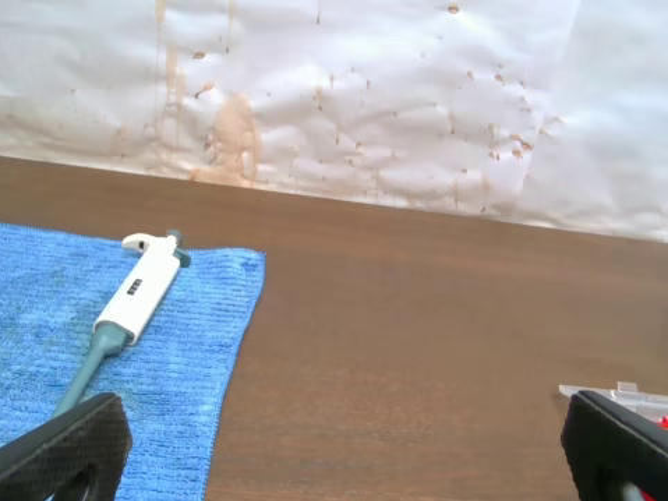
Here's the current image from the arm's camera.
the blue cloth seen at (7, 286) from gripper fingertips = 37.7 cm
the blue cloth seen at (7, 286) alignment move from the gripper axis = 28.1 cm to the left, then 11.3 cm down
